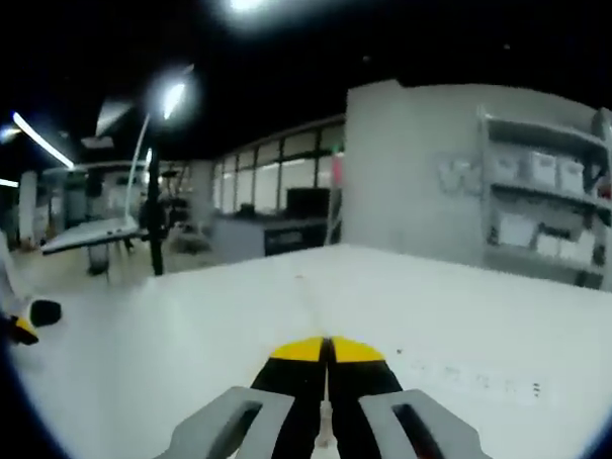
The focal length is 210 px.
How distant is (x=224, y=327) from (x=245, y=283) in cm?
18.9

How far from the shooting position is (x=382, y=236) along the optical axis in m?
2.57

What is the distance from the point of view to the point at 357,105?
8.409 feet

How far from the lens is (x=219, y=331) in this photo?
0.898 ft

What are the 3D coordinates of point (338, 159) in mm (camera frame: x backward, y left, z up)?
(-2731, -420, 940)

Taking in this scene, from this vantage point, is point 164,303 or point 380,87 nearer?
point 164,303

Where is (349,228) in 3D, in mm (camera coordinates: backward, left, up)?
(-2805, -576, 8)

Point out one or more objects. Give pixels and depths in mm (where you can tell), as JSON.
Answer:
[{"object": "white table", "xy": [186, 342], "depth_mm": 233}, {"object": "shelves", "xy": [550, 205]}]

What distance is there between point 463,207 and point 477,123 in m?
1.07

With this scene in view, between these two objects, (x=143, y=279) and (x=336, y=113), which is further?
(x=336, y=113)

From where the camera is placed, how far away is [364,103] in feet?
8.21

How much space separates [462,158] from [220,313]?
8.781 feet

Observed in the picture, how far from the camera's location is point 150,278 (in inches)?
17.09

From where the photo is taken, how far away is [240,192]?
4.90 m

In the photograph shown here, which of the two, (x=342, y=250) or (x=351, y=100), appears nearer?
(x=342, y=250)

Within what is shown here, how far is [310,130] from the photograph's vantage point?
3.74 m

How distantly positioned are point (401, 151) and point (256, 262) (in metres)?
2.39

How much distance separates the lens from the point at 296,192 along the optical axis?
9.970ft
